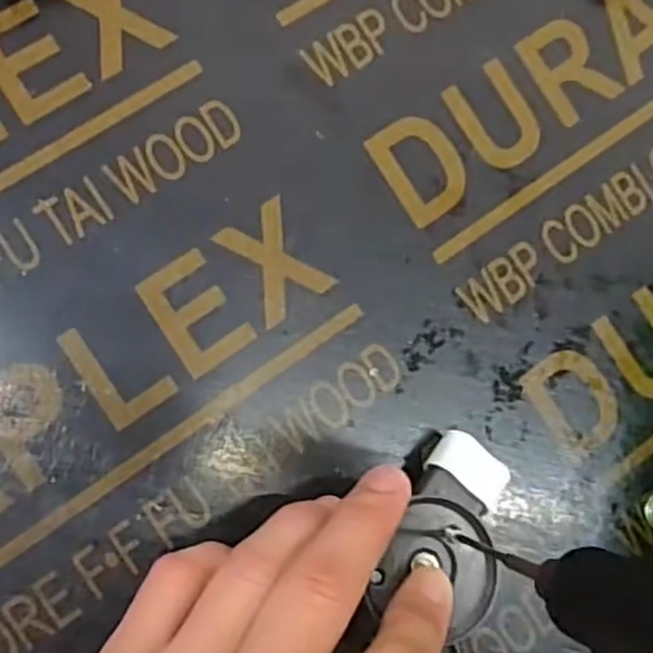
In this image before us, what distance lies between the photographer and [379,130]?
0.867 feet

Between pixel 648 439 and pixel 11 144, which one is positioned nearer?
pixel 11 144

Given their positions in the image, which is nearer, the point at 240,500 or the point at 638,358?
the point at 240,500

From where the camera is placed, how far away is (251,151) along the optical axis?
24.9cm

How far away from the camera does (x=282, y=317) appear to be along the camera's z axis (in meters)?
0.24

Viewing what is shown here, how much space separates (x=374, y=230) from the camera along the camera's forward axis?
25.8cm

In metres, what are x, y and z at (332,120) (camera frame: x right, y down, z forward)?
(0.001, -0.071, 0.260)

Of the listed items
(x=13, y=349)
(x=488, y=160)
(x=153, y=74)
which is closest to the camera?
(x=13, y=349)

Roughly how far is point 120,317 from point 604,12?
215 millimetres

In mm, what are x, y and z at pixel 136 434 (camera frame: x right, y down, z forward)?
(-60, 34, 223)

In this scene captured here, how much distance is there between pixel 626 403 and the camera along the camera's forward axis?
27.9 cm

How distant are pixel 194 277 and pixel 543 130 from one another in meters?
0.14

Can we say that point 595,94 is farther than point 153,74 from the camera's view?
Yes

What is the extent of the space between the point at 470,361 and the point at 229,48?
0.14 m

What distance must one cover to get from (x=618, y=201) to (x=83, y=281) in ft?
0.64

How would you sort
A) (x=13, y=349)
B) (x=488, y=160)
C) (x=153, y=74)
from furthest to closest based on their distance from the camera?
(x=488, y=160) → (x=153, y=74) → (x=13, y=349)

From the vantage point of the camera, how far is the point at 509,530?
0.842 ft

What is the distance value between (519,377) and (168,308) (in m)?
0.12

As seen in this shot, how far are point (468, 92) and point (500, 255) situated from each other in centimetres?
5.9

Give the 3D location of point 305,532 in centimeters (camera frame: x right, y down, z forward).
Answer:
(-0.6, 5.6, 19.7)

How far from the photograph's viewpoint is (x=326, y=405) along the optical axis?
244 millimetres

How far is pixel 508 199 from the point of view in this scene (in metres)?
0.28

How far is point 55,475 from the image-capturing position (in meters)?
0.21
